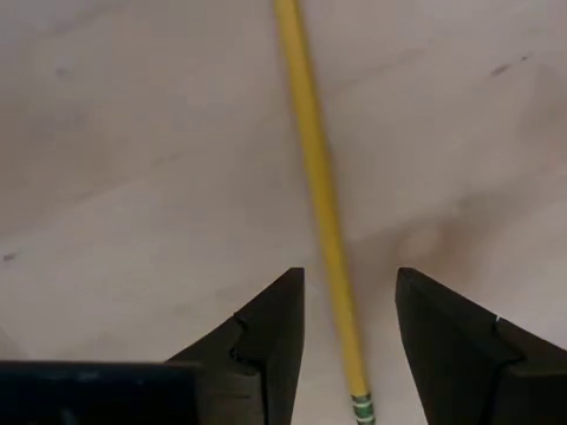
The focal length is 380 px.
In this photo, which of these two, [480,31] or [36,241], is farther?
[36,241]

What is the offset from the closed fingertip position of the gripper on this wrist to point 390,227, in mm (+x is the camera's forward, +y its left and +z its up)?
(25, -21, 15)

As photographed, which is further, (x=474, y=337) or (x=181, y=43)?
(x=181, y=43)

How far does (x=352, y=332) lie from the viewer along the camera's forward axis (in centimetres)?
14.3

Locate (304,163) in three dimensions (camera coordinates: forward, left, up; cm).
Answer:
(12.6, -0.7, 1.6)

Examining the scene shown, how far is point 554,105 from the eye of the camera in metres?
0.120

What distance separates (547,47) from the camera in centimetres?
11.5

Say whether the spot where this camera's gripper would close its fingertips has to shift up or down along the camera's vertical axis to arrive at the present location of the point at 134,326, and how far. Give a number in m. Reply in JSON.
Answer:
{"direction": "down", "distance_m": 0.022}

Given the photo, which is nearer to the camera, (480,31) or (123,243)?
(480,31)

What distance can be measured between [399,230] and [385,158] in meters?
0.026

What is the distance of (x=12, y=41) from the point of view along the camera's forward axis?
117mm

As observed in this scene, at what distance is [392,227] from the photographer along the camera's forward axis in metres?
0.133

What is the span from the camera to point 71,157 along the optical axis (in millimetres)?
127

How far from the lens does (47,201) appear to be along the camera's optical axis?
0.131m

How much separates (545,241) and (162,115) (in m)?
0.141

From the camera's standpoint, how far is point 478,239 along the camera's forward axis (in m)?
0.134

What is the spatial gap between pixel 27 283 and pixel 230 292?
72 mm

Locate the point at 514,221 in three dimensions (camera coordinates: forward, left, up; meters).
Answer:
(0.132, -0.083, -0.003)

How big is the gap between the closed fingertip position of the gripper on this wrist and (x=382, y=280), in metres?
0.018

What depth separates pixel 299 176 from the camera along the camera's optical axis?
0.128 m

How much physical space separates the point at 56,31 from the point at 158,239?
7.0cm

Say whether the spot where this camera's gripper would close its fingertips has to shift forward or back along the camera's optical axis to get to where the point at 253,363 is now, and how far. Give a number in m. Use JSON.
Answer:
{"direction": "back", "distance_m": 0.053}

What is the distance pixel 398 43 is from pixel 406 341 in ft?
0.290

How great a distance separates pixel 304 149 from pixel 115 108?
60 millimetres

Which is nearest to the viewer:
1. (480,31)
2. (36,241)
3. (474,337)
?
(474,337)

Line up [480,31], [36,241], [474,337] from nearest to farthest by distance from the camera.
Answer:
[474,337], [480,31], [36,241]

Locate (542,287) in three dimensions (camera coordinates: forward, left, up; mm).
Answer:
(140, -99, -29)
